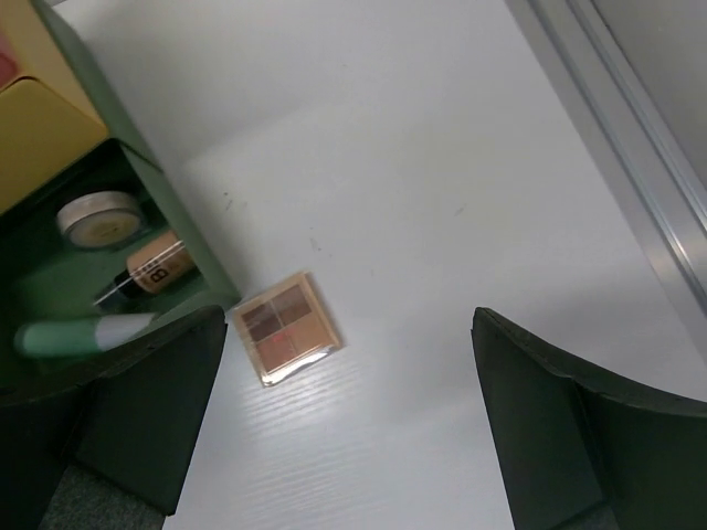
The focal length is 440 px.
[request] gripper aperture needed for the palette?
[reply] 6.9 centimetres
[request] distance from camera to the mint tube?
[reply] 33.8 centimetres
[request] Straight-line distance, the mint tube seen at (x=83, y=331) to the palette seen at (x=285, y=328)?
[reply] 16.0 centimetres
